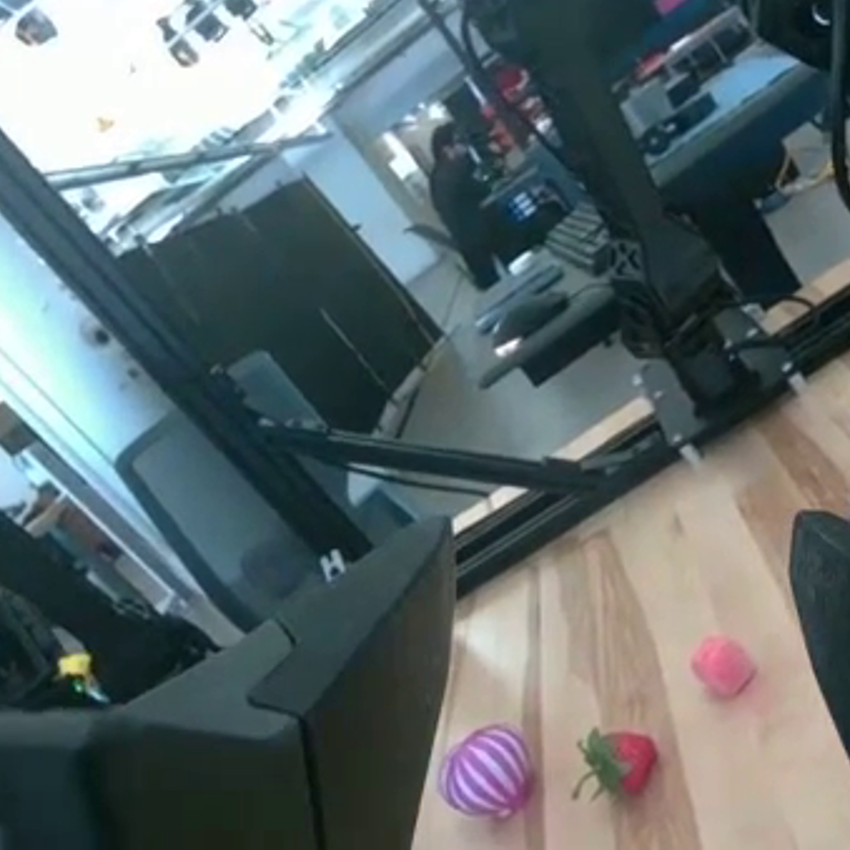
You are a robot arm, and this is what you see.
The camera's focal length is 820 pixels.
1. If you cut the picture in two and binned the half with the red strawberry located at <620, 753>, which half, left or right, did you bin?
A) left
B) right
B
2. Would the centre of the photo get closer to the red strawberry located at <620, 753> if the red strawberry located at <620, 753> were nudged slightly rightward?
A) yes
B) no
B
